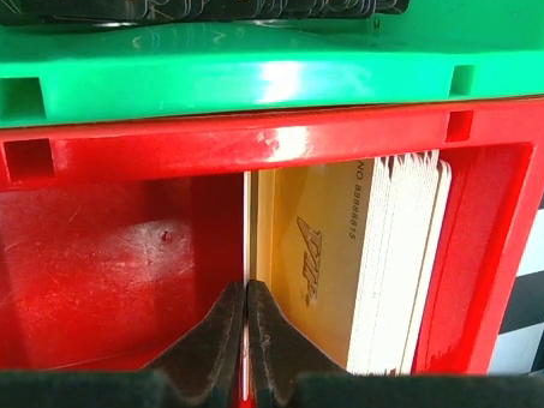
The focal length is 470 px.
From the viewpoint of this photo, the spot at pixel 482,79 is 0.109 metres away.
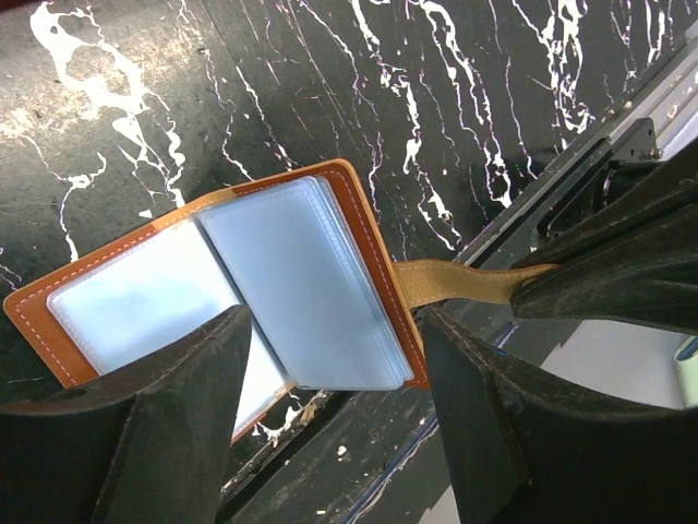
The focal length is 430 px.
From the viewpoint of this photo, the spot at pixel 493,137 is 0.286 metres away.
